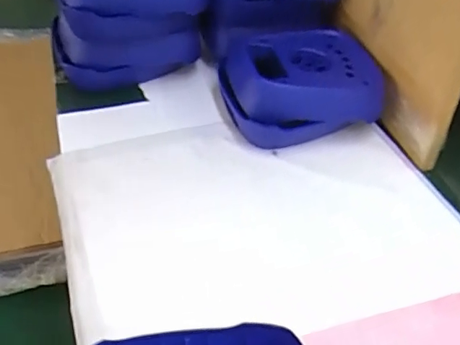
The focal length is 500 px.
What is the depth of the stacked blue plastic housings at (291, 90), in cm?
63.2
